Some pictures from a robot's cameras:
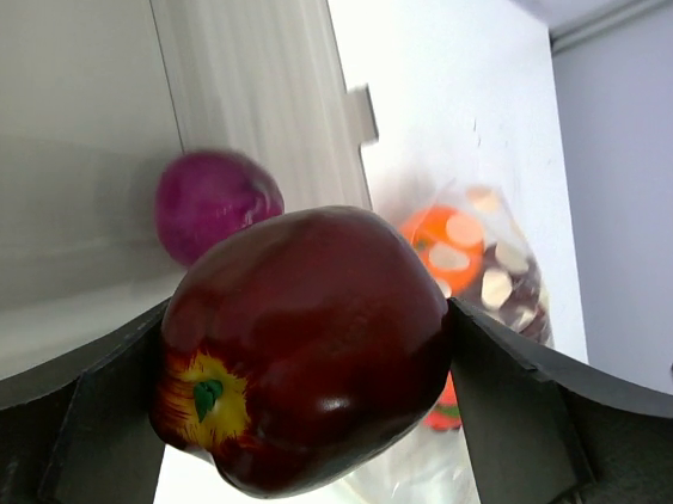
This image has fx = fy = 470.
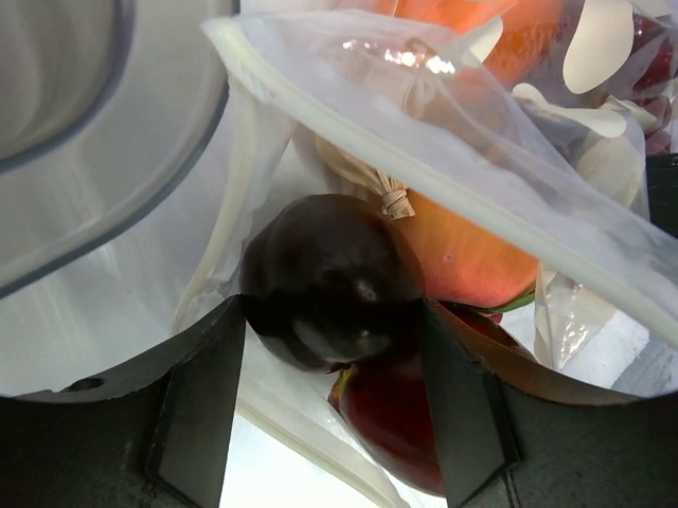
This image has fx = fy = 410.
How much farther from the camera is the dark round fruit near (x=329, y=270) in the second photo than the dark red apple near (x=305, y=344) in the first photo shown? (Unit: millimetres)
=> 32 millimeters
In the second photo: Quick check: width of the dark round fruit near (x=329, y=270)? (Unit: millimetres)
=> 62 millimeters
